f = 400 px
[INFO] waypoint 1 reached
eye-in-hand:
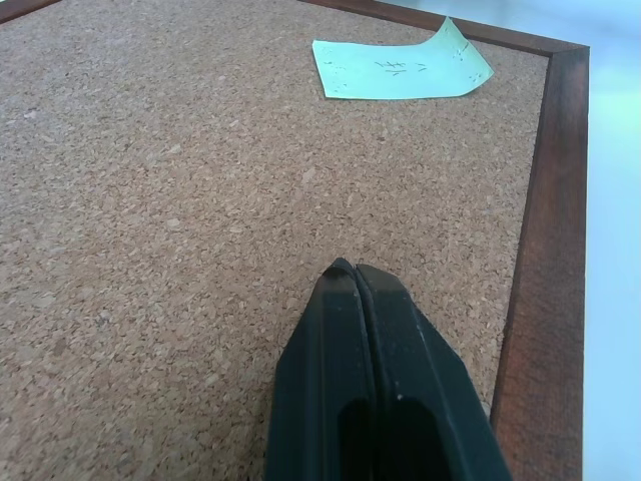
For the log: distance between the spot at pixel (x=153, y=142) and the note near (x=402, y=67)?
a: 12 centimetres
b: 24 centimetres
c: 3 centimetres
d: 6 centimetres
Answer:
a
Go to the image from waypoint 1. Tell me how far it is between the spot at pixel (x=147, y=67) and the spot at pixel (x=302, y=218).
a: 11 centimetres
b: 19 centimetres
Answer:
a
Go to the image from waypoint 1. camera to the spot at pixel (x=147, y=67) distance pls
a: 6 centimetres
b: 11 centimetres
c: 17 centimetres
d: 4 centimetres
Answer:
c
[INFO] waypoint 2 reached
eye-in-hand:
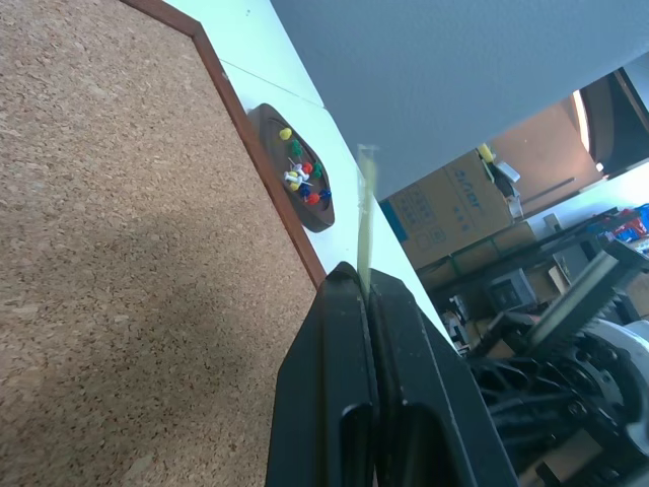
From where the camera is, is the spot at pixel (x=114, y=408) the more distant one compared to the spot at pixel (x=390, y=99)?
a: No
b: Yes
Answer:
a
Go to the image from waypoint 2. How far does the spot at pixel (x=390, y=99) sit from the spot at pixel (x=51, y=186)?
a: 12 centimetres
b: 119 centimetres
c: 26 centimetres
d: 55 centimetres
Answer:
d
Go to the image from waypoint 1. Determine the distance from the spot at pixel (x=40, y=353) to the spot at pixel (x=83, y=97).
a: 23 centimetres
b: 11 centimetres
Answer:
b
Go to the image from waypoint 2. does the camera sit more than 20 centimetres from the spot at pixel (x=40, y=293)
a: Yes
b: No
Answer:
b
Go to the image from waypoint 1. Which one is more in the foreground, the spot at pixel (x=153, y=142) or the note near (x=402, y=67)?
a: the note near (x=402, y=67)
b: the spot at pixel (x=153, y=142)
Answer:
b
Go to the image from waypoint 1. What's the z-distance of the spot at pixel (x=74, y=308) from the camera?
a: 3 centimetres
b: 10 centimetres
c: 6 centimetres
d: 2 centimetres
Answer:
b
